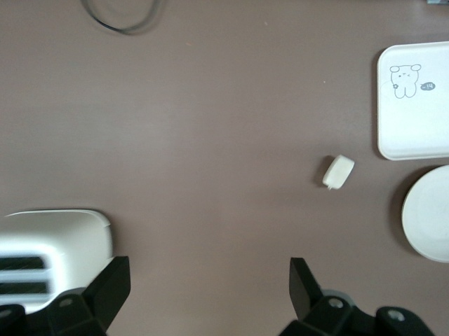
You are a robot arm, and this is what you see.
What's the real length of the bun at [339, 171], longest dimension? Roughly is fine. About 7 centimetres
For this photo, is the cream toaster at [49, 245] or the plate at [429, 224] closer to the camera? The cream toaster
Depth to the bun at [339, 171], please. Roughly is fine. About 53 centimetres
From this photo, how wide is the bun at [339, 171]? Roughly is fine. About 4 centimetres
